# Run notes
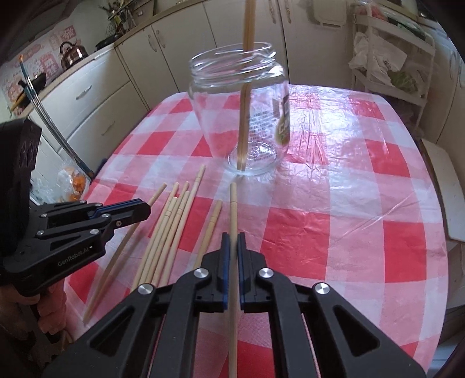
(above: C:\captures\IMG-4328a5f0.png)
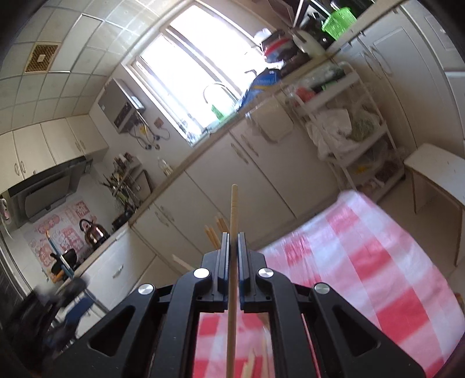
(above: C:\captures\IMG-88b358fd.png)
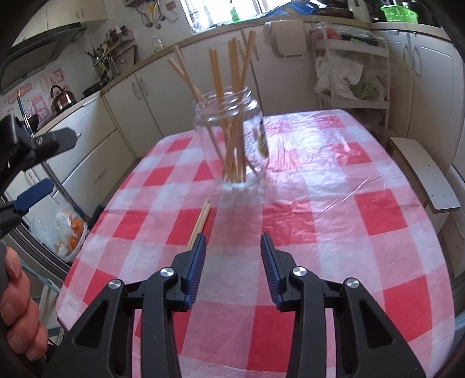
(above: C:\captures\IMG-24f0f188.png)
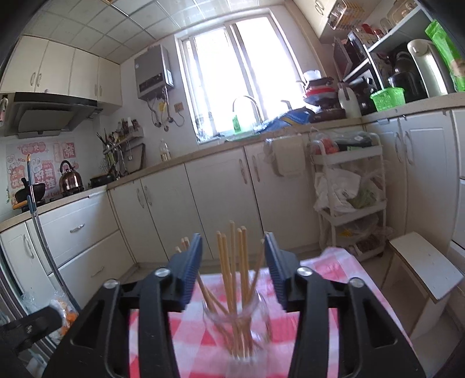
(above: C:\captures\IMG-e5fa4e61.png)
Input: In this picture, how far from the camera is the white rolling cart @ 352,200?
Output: I'd say 68.5cm.
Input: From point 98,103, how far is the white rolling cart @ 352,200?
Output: Looks like 210.2cm.
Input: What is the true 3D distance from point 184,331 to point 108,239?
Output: Close to 119.1cm.
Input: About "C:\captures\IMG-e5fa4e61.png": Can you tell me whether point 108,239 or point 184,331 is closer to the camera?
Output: It looks like point 184,331 is nearer.
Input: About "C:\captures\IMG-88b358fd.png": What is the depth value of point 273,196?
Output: It's 99.8cm away.
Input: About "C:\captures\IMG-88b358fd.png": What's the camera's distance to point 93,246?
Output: It's roughly 114.0cm from the lens.
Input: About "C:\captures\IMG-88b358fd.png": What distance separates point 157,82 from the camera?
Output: About 145.5cm from the camera.
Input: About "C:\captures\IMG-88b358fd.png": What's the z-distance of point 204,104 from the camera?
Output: That's 147.7cm.
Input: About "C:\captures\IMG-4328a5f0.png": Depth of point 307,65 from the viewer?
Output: That's 63.1cm.
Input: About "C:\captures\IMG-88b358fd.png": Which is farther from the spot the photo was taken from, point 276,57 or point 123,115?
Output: It would be point 123,115.
